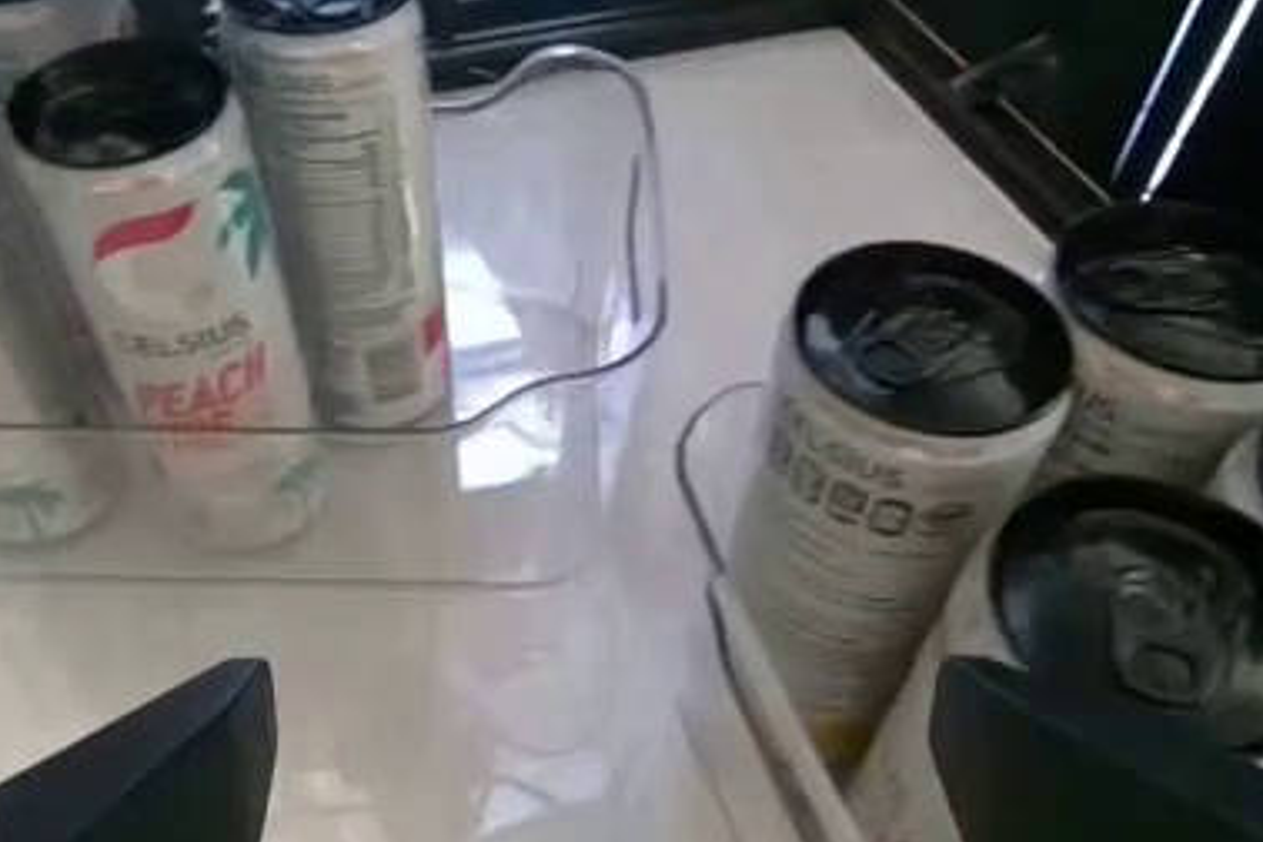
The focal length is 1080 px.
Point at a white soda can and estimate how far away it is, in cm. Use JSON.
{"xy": [128, 115], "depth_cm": 27.2}
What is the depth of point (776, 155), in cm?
53.4
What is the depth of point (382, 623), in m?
0.366
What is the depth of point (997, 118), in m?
0.523
